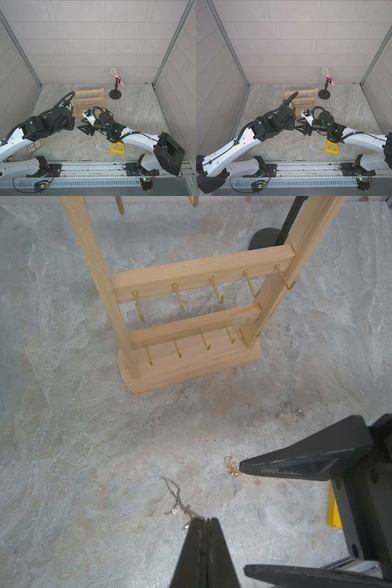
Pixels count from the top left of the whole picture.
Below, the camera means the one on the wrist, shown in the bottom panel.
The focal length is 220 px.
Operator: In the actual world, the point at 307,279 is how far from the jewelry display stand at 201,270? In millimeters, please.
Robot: 366 millimeters
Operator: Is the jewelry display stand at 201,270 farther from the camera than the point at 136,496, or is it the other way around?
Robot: It would be the point at 136,496.
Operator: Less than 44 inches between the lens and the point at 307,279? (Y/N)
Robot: Y
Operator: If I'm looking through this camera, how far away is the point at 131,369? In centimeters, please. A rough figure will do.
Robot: Maybe 33 centimeters.
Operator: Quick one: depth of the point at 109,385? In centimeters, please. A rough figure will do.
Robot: I'd say 36 centimeters.
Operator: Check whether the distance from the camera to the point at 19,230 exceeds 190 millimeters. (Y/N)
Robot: Y
